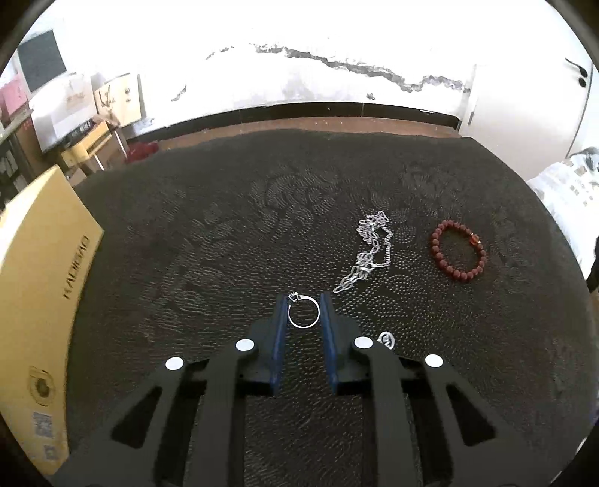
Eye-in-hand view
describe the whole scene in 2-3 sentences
Two dark gripper fingers reach in from the bottom over a dark, embossed floral surface, with jewelry in front of them and a yellowish box on the left. Behind is a white wall with a long patch of damaged paint, and a white door on the right. Boxes and other clutter sit at the back left, and a white bag is at the right edge.
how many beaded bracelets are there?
There is one beaded bracelet.
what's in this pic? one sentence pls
A gripper holds a silver ring with a small stone over a dark patterned surface, with a silver chain and a reddish-brown bead bracelet lying nearby.
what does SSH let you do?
Log in to a remote machine securely
Guess how far pixel [320, 96] is from the lens.
about 123.7 centimetres
What's the camera-distance offset of the dark embossed cloth at [232, 240] beyond the small set stone at [303, 312]?
about 3.9 centimetres
